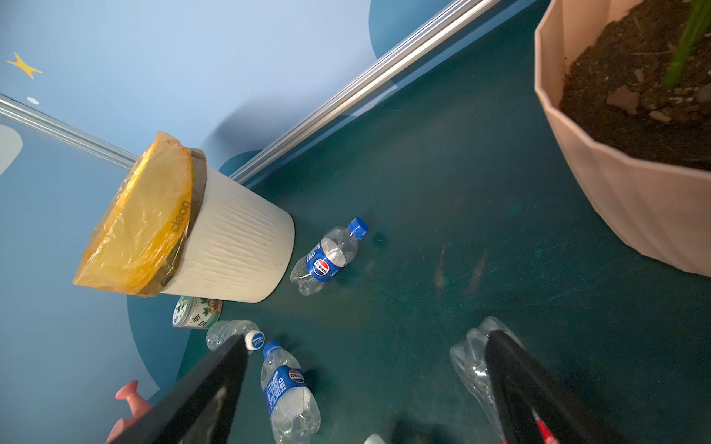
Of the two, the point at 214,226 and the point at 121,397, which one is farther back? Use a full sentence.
Measured from the camera, the farther of the point at 214,226 and the point at 121,397 is the point at 121,397.
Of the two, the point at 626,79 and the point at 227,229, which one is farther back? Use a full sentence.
Measured from the camera, the farther of the point at 626,79 and the point at 227,229 is the point at 227,229.
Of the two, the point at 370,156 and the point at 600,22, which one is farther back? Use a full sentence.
Measured from the camera, the farther of the point at 370,156 and the point at 600,22 is the point at 370,156.
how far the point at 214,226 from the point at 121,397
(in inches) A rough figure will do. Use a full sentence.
The point at 214,226 and the point at 121,397 sit about 20 in from each other.
